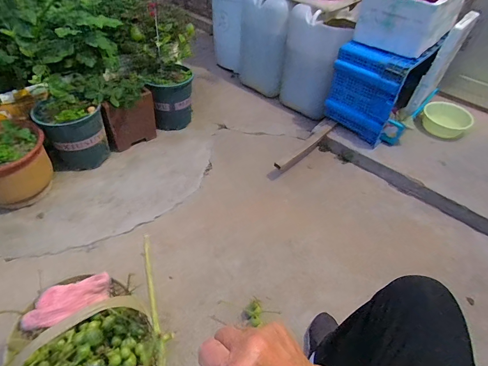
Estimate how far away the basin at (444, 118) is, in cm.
149.1
